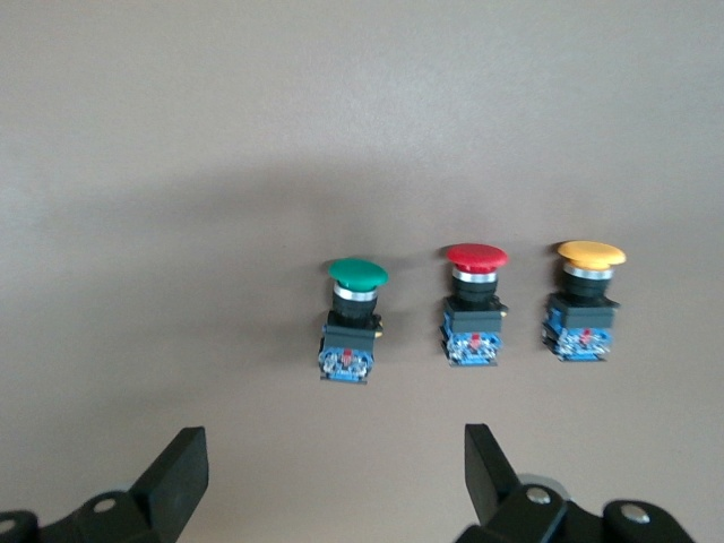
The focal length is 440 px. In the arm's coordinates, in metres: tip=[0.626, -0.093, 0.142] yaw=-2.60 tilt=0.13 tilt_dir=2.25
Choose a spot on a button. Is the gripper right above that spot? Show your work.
Button: pixel (355, 324)
Going straight down, the gripper lands at: (341, 320)
Error right in the image ≈ 0.009 m
Error up in the image ≈ -0.003 m
Image right, in the arm's axes = (cos(yaw), sin(yaw)) = (cos(-2.60), sin(-2.60)) = (-0.857, -0.516)
Image up, in the arm's axes = (-sin(yaw), cos(yaw)) = (0.516, -0.857)
Move = error right × image right + error up × image up = 0.009 × (-0.857, -0.516) + (-0.003) × (0.516, -0.857) = (-0.009, -0.002) m
Target = tip + move = (0.626, -0.093) + (-0.009, -0.002) = (0.617, -0.095) m
Distance to move = √((-0.009)² + (-0.002)²) = 0.009 m
Lined up (within 0.02 m)? 0.009 < 0.02, so yes
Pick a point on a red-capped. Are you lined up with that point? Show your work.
Red-capped: pixel (474, 307)
Going straight down, the gripper lands at: (341, 320)
Error right in the image ≈ 0.085 m
Error up in the image ≈ 0.006 m
Image right, in the arm's axes = (cos(yaw), sin(yaw)) = (cos(-2.60), sin(-2.60)) = (-0.857, -0.516)
Image up, in the arm's axes = (-sin(yaw), cos(yaw)) = (0.516, -0.857)
Move = error right × image right + error up × image up = 0.085 × (-0.857, -0.516) + 0.006 × (0.516, -0.857) = (-0.070, -0.049) m
Target = tip + move = (0.626, -0.093) + (-0.070, -0.049) = (0.556, -0.142) m
Distance to move = √((-0.070)² + (-0.049)²) = 0.085 m
Lined up (within 0.02 m)? 0.085 ≥ 0.02, so no
